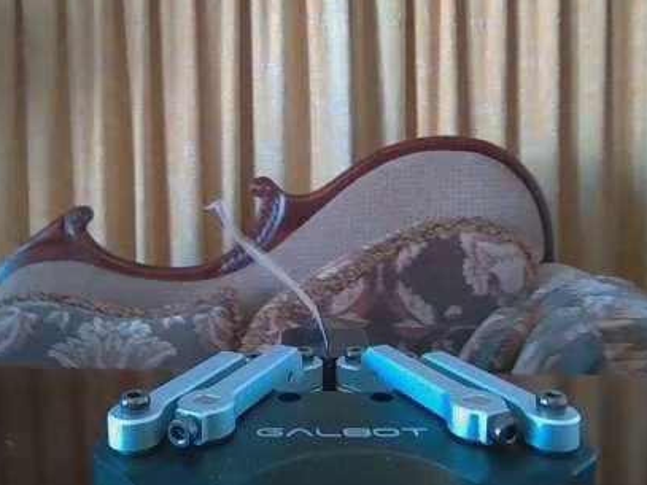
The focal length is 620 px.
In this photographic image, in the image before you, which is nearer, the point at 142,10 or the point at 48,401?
the point at 48,401

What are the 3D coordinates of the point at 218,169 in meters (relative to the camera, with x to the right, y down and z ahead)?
(-0.396, -0.277, 2.323)

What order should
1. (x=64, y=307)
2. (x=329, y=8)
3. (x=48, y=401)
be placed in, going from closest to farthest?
(x=48, y=401)
(x=64, y=307)
(x=329, y=8)

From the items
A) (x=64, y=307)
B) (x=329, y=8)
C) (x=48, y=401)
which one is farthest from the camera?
(x=329, y=8)

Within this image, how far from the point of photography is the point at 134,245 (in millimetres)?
2370

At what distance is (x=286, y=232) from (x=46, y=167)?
1149mm

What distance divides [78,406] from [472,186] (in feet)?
4.46

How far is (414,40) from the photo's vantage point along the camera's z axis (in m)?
2.27

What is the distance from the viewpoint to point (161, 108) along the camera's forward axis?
2.31 meters

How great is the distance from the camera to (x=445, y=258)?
1.51m

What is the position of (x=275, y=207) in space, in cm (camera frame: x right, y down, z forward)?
(-14.0, -10.4, 181.7)

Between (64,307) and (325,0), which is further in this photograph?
(325,0)

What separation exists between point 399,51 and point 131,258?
127.9 cm

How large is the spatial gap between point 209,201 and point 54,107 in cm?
71.6

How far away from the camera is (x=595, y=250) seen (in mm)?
2334

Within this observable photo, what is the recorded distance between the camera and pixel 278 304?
154.6cm

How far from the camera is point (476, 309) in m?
1.48

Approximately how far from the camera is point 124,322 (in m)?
1.60

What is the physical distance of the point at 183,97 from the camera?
7.510 feet

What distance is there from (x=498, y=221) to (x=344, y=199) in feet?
1.39

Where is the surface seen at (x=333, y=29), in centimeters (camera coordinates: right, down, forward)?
(3.5, -77.1, 220.3)

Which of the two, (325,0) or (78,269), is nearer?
(78,269)

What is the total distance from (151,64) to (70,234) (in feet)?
2.63
